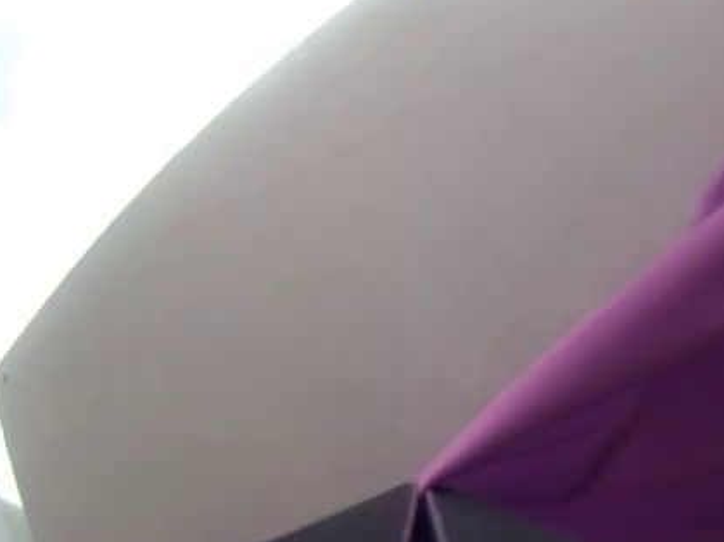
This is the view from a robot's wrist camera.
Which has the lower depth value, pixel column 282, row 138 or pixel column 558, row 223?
Pixel column 558, row 223.
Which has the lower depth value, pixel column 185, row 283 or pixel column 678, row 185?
Pixel column 678, row 185.
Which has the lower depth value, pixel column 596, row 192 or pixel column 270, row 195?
Pixel column 596, row 192.
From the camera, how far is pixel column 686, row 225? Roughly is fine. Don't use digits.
Eleven inches.
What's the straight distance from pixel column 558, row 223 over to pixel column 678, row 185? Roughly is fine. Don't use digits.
Three inches.
